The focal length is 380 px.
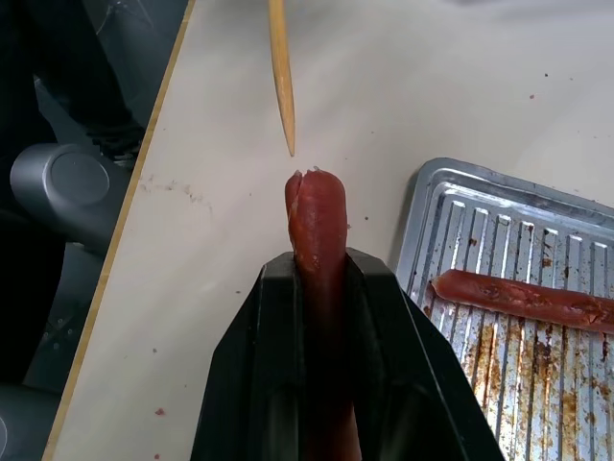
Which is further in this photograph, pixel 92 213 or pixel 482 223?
pixel 92 213

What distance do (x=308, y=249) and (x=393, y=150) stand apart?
0.17m

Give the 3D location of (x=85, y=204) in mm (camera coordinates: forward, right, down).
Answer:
(373, -213, -24)

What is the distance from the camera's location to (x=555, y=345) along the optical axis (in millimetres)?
185

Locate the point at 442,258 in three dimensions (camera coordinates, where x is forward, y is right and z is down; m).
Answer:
(0.202, 0.075, 0.016)

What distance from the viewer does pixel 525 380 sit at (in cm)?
18.0

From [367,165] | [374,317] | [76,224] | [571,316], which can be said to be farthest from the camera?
[76,224]

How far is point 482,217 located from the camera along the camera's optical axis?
8.28 inches

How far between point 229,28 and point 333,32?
0.08 meters

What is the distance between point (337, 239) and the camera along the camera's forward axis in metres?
0.09

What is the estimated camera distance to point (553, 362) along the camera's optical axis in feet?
0.60

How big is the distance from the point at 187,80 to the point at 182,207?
0.10 metres

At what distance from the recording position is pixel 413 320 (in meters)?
0.07

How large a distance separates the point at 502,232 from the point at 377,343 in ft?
0.58

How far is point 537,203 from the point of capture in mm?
212

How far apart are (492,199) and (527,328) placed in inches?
2.84

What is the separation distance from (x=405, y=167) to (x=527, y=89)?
0.11 m

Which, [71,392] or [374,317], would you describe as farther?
[71,392]

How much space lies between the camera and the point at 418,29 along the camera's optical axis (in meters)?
0.29

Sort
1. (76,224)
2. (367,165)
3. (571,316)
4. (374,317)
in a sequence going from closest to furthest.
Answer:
(374,317) → (571,316) → (367,165) → (76,224)

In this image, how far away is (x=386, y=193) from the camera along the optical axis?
0.740 feet

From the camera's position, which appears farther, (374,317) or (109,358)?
(109,358)

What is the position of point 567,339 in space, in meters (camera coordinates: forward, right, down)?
(0.186, 0.132, 0.055)
